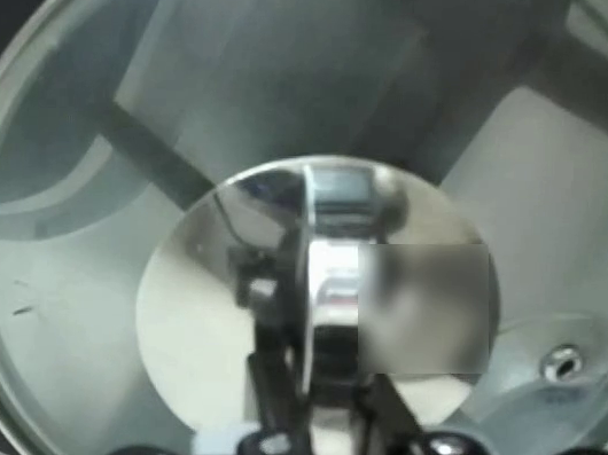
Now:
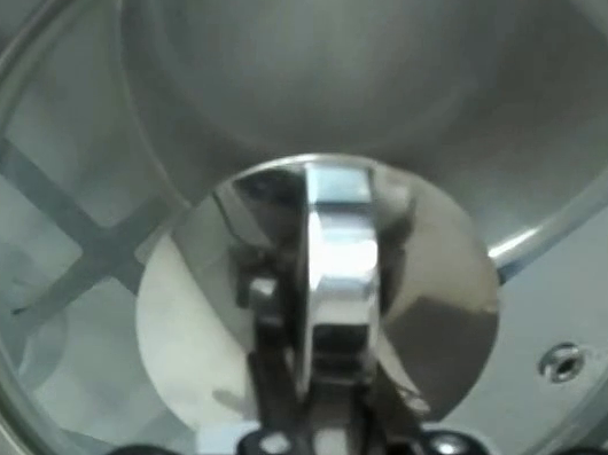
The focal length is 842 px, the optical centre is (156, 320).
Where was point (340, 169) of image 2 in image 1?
moved
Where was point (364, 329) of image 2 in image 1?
moved
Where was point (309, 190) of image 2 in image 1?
moved
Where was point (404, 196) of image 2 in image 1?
moved
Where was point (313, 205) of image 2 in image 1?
moved
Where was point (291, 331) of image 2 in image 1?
moved
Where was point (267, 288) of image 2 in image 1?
moved
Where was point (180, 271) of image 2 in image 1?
moved
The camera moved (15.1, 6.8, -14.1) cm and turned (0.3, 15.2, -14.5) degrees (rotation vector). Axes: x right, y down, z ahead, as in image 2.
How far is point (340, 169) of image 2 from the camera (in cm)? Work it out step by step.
Same point in image 1: it moved, so can't triangulate
Depth: about 16.9 cm
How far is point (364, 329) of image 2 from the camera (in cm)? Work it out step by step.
Same point in image 1: it moved, so can't triangulate
Depth: about 15.6 cm
